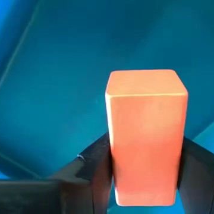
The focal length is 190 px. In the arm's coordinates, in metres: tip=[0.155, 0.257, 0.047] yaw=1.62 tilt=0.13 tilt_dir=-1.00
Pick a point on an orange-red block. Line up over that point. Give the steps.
Orange-red block: pixel (146, 134)
Spot straight below the gripper: (144, 142)
Error right in the image ≈ 0.001 m
Error up in the image ≈ 0.021 m
Image right, in the arm's axes = (cos(yaw), sin(yaw)) = (cos(1.62), sin(1.62)) = (-0.049, 0.999)
Image up, in the arm's axes = (-sin(yaw), cos(yaw)) = (-0.999, -0.049)
Move = error right · image right + error up · image up = 0.001 · (-0.049, 0.999) + 0.021 · (-0.999, -0.049) = (-0.021, 0.000) m
New position = tip + move = (0.155, 0.257) + (-0.021, 0.000) = (0.134, 0.257) m
Length of the move = √((-0.021)² + 0.000²) = 0.021 m
Lined up before the move (within 0.02 m)? 0.021 ≥ 0.02, so no
